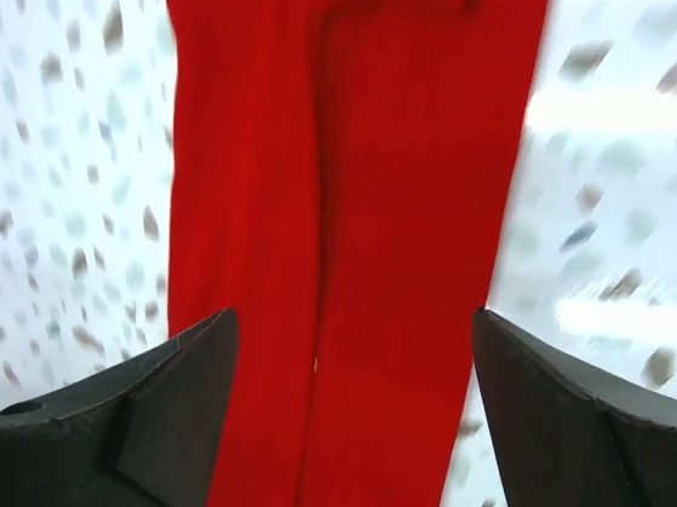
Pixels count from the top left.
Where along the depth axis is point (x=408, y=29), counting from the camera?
238 mm, roughly.
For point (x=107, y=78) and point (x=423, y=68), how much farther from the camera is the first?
73 mm.
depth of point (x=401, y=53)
The camera is 242 mm from point (x=401, y=53).
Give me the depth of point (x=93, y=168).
332 mm or so.
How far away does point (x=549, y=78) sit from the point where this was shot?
The depth is 228 mm.
